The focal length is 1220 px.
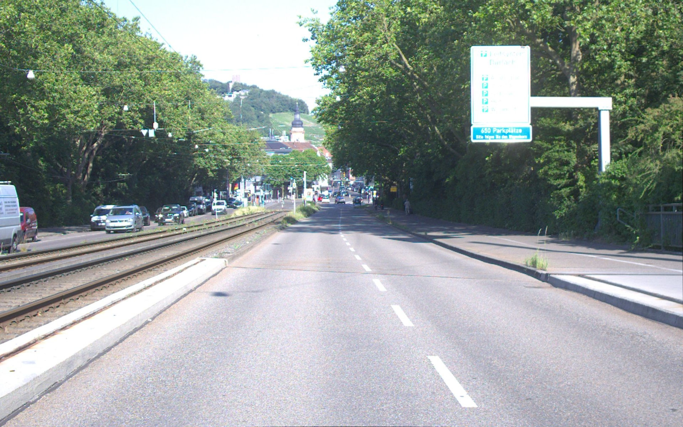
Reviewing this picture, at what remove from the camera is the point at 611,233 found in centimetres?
3819

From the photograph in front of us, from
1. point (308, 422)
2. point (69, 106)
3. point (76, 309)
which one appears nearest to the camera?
point (308, 422)

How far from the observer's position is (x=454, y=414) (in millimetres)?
8975

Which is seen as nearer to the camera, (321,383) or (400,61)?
(321,383)

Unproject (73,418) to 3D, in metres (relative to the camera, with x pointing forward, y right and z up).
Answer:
(8.72, -1.90, -1.49)

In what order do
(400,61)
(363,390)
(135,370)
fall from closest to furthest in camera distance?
(363,390) → (135,370) → (400,61)

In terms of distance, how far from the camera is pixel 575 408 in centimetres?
919

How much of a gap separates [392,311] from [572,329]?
3160 mm

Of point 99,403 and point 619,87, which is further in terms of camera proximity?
point 619,87

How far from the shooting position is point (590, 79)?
5193cm

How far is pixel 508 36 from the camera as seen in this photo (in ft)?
141

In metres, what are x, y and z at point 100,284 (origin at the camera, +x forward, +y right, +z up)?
(22.25, -4.35, -1.37)

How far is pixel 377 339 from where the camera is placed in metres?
13.9

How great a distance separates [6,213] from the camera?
39.4m

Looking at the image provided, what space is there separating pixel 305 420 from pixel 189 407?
1035mm

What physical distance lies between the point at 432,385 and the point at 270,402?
163 cm

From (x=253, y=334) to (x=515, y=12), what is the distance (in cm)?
2937

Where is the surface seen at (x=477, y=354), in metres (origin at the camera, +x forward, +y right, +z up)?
(12.54, 1.43, -1.48)

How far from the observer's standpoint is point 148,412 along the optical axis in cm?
898

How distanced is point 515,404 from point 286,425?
1928 mm

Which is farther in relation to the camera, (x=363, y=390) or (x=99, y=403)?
(x=363, y=390)

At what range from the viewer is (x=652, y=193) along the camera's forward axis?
106 feet

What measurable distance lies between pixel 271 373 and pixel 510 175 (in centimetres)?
4990
